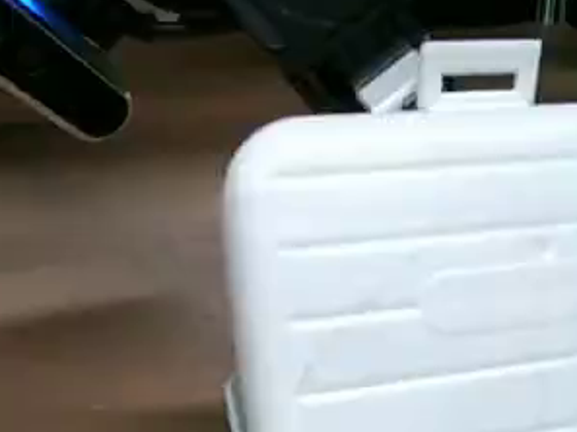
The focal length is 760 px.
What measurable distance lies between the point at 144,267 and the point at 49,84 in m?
0.129

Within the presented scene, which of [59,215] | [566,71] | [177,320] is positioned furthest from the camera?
[566,71]

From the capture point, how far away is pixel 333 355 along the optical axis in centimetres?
12.6

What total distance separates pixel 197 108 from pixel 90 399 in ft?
1.447

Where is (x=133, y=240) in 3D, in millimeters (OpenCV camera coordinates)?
(-69, 12, 351)

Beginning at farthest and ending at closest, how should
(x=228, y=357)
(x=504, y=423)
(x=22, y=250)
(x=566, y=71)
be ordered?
1. (x=566, y=71)
2. (x=22, y=250)
3. (x=228, y=357)
4. (x=504, y=423)

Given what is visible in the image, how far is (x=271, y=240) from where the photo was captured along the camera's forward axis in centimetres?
12.9

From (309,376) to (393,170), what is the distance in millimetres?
39

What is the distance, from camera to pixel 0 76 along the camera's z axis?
20.1 centimetres

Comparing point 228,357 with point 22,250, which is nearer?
point 228,357

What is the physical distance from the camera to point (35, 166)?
47.8 cm

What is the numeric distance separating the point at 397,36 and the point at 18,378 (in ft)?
0.505

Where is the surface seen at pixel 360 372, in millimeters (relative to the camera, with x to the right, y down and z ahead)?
(12, 27, 126)

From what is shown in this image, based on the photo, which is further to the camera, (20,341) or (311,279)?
(20,341)

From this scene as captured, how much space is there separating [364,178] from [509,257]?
30 millimetres

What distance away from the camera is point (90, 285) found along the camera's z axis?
12.00 inches

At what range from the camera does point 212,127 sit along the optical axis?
0.569m

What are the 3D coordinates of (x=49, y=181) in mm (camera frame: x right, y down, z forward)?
(-133, -18, 445)

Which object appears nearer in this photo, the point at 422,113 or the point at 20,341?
the point at 422,113

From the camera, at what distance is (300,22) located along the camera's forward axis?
0.598 ft

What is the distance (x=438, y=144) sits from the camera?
13.5 cm

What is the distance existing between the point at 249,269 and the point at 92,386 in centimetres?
12.3

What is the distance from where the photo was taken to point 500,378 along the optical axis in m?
0.128
